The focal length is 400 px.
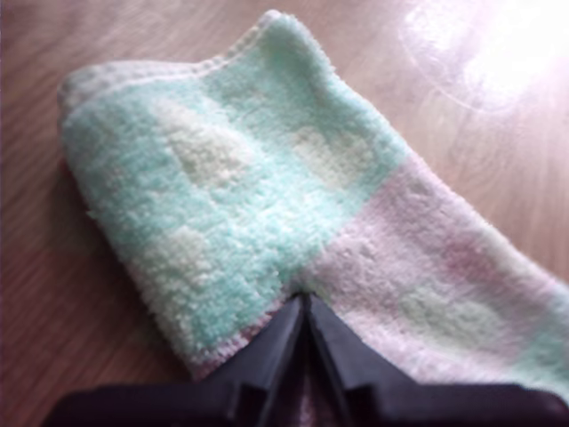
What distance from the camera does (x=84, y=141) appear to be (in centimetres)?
11.5

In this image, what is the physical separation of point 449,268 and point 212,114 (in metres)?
0.10

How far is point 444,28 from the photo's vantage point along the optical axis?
0.27 metres

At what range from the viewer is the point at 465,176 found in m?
0.21

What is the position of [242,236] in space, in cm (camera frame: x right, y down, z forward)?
(-1.5, 0.5, 12.4)

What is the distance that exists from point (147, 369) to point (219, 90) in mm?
96

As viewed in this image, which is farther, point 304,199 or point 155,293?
point 304,199

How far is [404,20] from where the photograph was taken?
25.6cm

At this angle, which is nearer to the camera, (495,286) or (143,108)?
(143,108)

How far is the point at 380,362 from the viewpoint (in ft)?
0.29

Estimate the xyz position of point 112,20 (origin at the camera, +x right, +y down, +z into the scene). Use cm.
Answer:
(-7.1, -7.9, 16.0)

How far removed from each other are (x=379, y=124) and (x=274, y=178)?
49 millimetres

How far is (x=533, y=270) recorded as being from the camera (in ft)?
0.50

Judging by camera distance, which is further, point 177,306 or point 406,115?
point 406,115

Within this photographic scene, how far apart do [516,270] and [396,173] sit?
5.7 centimetres

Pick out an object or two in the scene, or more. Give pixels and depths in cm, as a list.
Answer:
- tea towel (232, 205): 12.8 cm
- wooden table (53, 294): 10.9 cm

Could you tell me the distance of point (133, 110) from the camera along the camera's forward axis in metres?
0.12

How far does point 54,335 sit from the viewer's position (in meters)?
0.10
